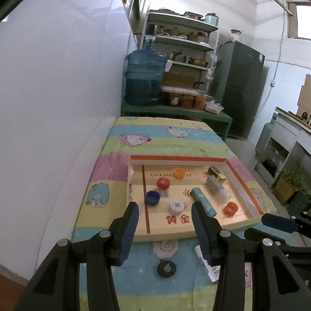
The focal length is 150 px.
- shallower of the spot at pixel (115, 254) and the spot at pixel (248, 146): The spot at pixel (115, 254).
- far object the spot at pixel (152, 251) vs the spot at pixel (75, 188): The spot at pixel (75, 188).
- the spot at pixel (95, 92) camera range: 0.363 metres.
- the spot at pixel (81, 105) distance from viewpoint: 0.274 metres.
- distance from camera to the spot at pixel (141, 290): 0.148 metres.
